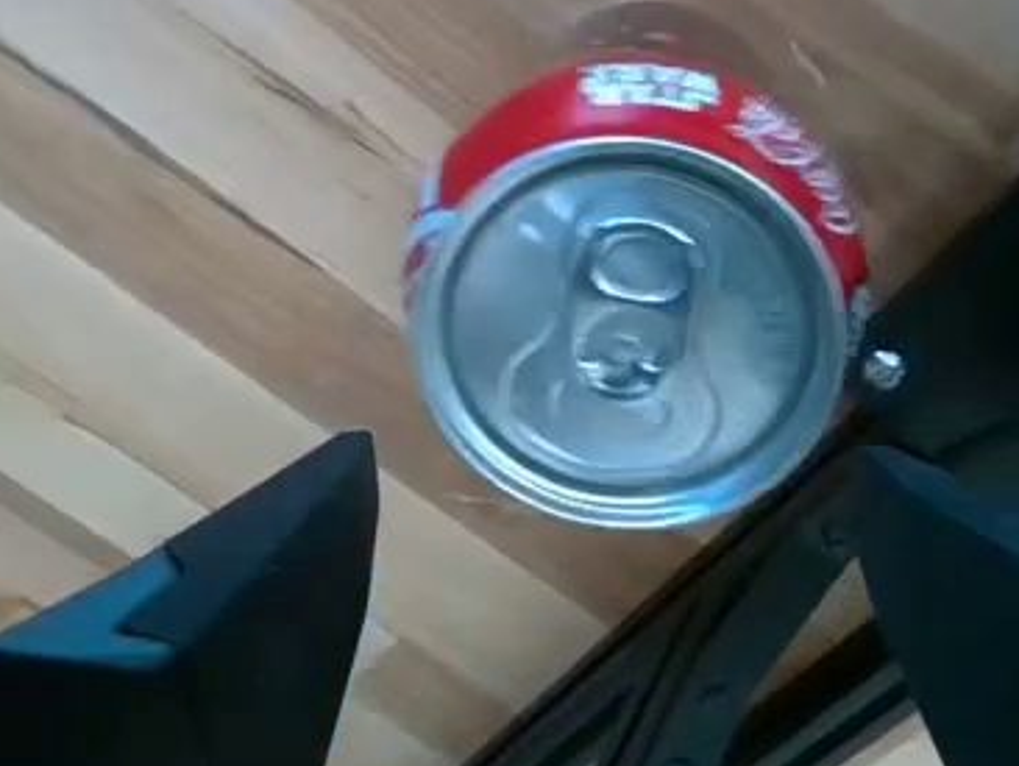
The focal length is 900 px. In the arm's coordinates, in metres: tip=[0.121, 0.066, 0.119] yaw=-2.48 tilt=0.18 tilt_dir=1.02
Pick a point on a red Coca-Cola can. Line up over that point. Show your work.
Red Coca-Cola can: at (636, 366)
Going straight down, the gripper lands at: (642, 440)
Offset right in the picture: about -0.002 m
Offset up in the picture: about 0.010 m
Picture right, in the arm's axes = (cos(yaw), sin(yaw)) = (cos(-2.48), sin(-2.48)) = (-0.789, -0.614)
Picture up, in the arm's axes = (-sin(yaw), cos(yaw)) = (0.614, -0.789)
Move = offset right * picture right + offset up * picture up = -0.002 * (-0.789, -0.614) + 0.010 * (0.614, -0.789) = (0.008, -0.007) m
Target = tip + move = (0.121, 0.066) + (0.008, -0.007) = (0.129, 0.059) m
Length of the move = sqrt(0.008^2 + (-0.007)^2) = 0.011 m
Lined up before the move (within 0.02 m)? 0.011 < 0.02, so yes
